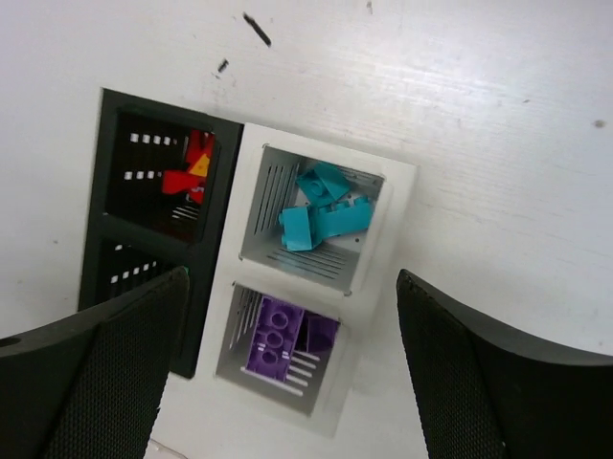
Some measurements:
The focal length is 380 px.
**With 8 centimeters more along my pointing direction, would I still be short of the purple lego at <278, 327>? Return a boolean.**
false

**Please report the left/right offset of the purple lego at <278, 327> from the gripper. Tell me briefly.**
About 1.4 centimeters left.

